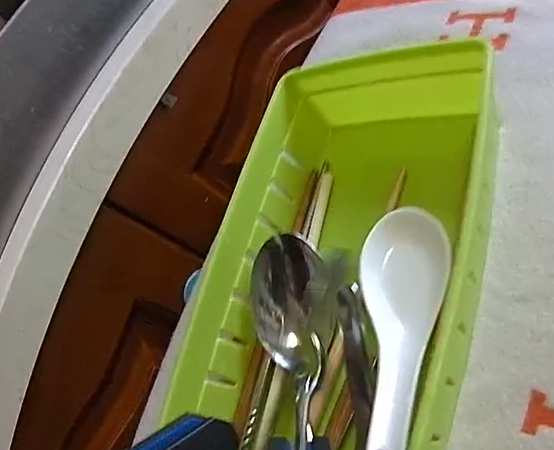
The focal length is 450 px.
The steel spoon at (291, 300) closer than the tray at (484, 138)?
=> no
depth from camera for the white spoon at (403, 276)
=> The camera is 18.0cm from the white spoon at (403, 276).
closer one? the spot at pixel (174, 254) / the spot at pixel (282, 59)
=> It looks like the spot at pixel (174, 254) is nearer.
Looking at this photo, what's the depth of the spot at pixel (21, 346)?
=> It's about 24.7cm away.
